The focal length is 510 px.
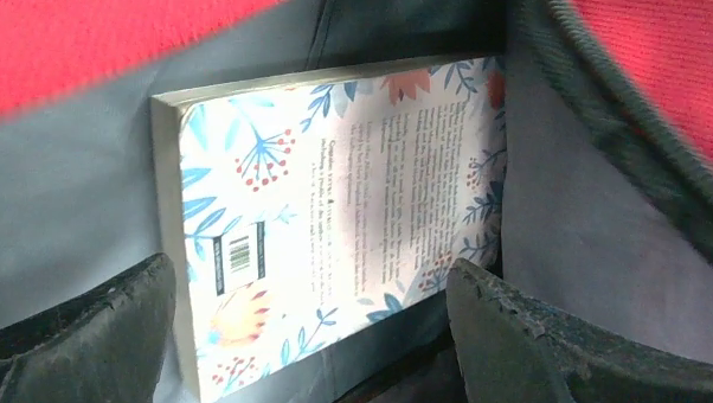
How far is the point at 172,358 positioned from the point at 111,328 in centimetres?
11.5

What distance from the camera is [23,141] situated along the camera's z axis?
140mm

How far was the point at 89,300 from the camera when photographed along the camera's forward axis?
0.326 ft

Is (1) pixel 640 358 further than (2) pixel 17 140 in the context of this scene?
No

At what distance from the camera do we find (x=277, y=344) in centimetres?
20.9

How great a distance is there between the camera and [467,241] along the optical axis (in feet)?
0.886

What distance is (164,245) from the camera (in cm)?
18.0

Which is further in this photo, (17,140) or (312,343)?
(312,343)

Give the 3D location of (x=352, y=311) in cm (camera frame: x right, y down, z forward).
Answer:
(-0.2, 5.0, 23.2)

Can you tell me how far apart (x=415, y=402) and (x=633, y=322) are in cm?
13.3

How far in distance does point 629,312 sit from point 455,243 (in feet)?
0.280

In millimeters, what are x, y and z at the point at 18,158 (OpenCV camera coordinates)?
(-98, -13, 140)

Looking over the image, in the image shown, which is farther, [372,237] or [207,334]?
[372,237]

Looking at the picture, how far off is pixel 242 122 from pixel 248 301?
2.70 inches

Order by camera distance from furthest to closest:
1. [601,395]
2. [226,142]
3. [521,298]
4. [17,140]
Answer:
[226,142]
[17,140]
[521,298]
[601,395]

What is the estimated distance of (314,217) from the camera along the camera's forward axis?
0.659 feet

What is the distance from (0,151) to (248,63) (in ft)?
0.278

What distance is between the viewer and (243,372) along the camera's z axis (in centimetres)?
20.0

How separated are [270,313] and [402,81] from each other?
10.6 cm

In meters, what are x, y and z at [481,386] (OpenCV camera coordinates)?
(0.028, 0.042, 0.119)

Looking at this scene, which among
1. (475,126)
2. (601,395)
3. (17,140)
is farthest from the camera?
(475,126)

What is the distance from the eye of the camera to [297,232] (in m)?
0.199

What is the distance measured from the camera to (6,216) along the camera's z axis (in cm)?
14.3
